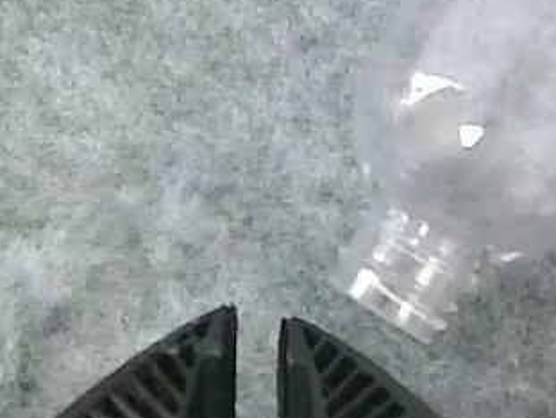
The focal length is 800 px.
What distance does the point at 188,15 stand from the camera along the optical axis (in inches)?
6.58

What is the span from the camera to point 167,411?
0.361 feet

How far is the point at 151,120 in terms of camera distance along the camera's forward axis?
0.540 ft

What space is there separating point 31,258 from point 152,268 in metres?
0.024

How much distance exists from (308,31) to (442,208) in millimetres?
46

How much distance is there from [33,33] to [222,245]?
6.0cm

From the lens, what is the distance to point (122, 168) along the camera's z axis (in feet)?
0.537

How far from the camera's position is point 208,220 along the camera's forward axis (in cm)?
16.1

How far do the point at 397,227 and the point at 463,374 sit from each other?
30mm

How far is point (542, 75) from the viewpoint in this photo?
0.499 feet

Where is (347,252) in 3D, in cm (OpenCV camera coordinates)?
(1.4, 0.9, 15.7)

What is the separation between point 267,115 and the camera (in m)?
0.162

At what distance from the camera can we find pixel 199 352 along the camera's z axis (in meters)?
0.122

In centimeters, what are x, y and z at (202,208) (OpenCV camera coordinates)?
(-1.5, 0.0, 16.2)

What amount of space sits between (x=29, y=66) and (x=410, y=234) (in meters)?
0.085

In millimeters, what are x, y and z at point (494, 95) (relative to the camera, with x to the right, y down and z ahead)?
(41, -22, 153)

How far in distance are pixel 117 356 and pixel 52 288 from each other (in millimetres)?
19

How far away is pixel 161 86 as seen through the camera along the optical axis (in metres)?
0.165
